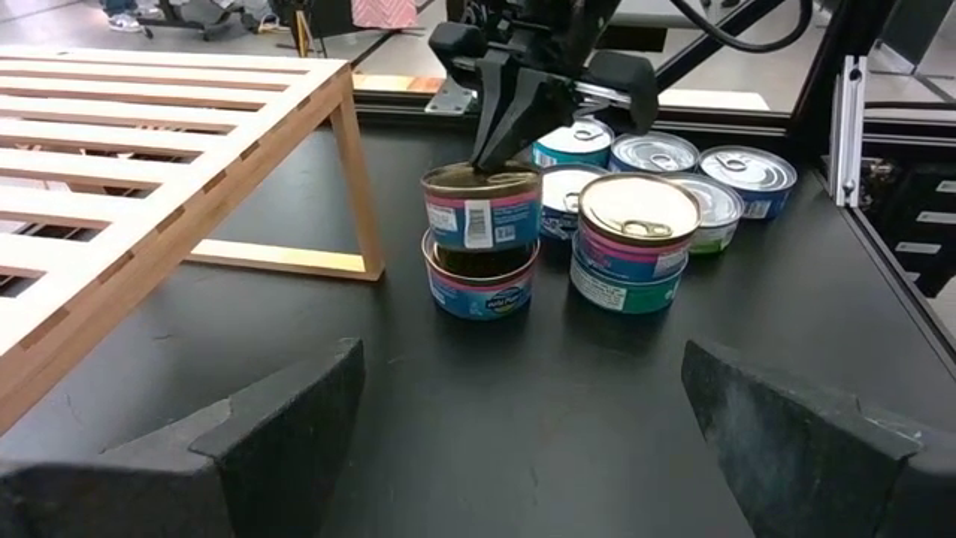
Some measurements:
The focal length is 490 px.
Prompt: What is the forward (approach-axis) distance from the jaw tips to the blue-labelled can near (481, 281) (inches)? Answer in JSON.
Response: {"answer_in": 8.5}

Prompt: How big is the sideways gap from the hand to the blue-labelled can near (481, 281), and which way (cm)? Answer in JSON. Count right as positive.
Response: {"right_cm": -1.1}

